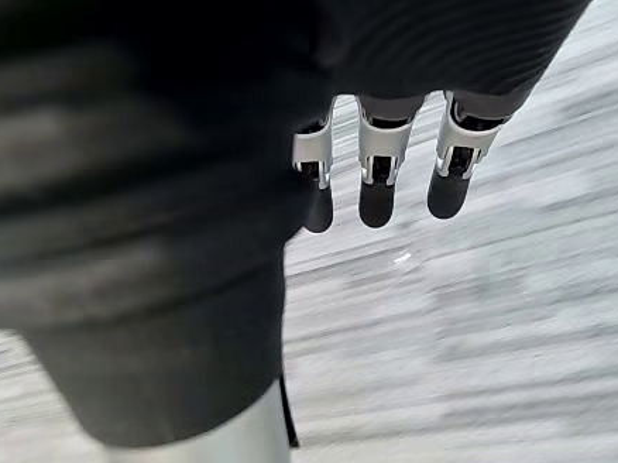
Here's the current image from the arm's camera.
Q1. Now find how far pixel (247, 174) is from pixel (131, 460). (Unit: cm)
A1. 4

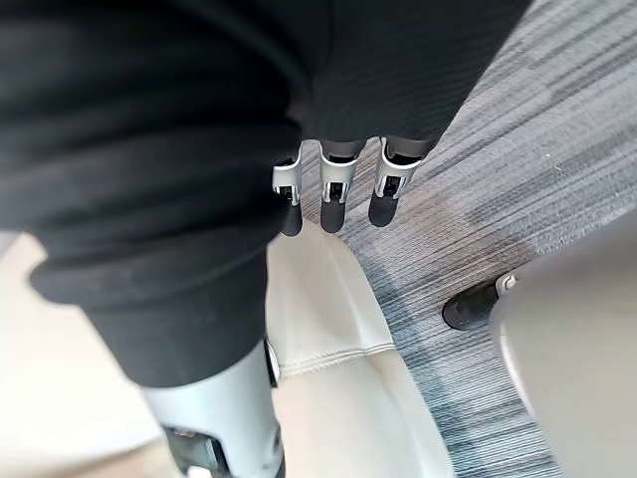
Q2. Now find how far pixel (420, 73) is from pixel (147, 103). (Unit: cm)
A2. 6

